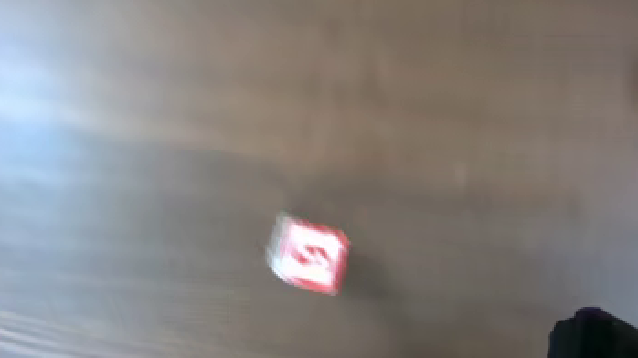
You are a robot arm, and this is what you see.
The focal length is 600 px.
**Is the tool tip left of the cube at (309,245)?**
Yes.

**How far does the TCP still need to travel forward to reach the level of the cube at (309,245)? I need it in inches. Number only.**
6.8

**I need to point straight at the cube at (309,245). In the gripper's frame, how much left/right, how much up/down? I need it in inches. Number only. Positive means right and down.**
[0.6, 4.5]

